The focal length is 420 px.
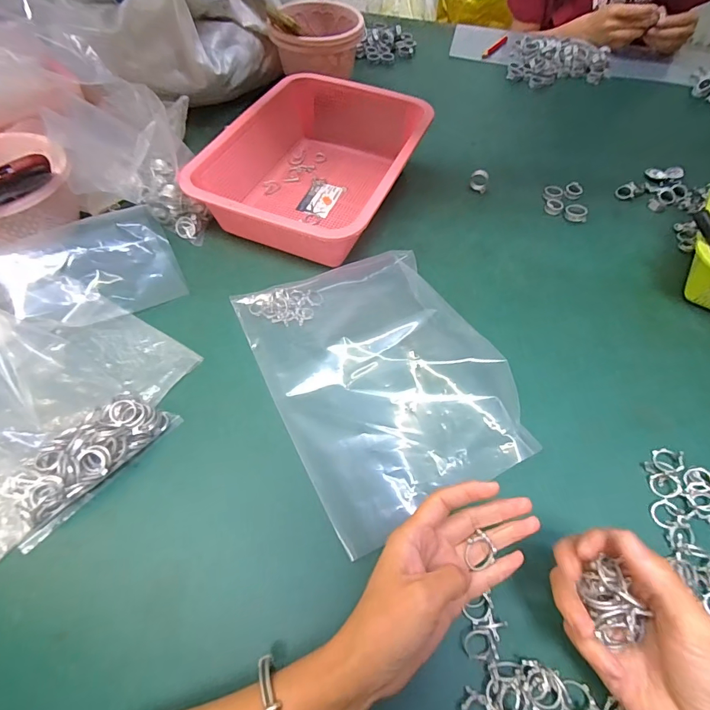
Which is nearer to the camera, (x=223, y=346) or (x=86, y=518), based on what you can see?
(x=86, y=518)

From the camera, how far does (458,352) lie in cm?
40.3

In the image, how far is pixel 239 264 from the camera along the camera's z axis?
0.51m

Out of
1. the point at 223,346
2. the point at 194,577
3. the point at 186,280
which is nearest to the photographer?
the point at 194,577

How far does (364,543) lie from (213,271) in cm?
35.0

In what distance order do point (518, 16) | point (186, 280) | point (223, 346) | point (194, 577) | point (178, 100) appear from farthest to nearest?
point (518, 16) → point (178, 100) → point (186, 280) → point (223, 346) → point (194, 577)

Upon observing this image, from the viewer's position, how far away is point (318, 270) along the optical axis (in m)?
0.50

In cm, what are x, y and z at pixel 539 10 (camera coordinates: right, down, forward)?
(43.2, -80.4, 98.1)

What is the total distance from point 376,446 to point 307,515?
0.270 feet

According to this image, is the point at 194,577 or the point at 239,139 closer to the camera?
the point at 194,577

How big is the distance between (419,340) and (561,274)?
0.765 ft

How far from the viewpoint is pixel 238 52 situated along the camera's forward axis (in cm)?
65.4

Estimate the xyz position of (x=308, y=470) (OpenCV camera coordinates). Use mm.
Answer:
(-40, 98, 357)

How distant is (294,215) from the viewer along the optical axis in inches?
21.47

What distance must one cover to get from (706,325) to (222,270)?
1.825ft

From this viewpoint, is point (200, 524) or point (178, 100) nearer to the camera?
point (200, 524)

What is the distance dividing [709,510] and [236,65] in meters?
0.81

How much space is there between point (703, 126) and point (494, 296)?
593 mm

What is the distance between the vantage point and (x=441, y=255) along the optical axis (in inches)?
20.85

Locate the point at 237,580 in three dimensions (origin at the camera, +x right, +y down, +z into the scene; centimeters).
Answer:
(-8.9, 17.2, 31.9)

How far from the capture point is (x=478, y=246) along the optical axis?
1.765ft

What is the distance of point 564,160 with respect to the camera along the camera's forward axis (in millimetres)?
637

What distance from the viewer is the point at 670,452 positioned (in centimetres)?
37.7
